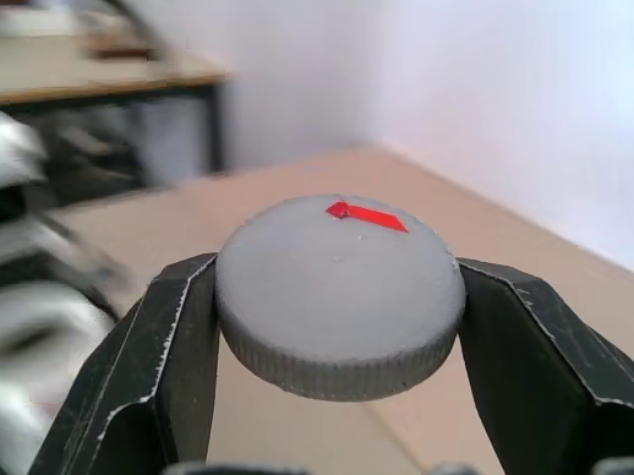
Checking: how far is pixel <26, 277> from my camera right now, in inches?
6.8 inches.

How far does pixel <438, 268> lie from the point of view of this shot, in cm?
9.6 centimetres.

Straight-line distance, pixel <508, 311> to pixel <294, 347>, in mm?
35 millimetres.

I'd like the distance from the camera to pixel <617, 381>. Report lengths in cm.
6.3 centimetres.

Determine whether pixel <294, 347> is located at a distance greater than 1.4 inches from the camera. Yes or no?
Yes.

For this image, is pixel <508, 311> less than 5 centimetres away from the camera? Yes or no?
No.

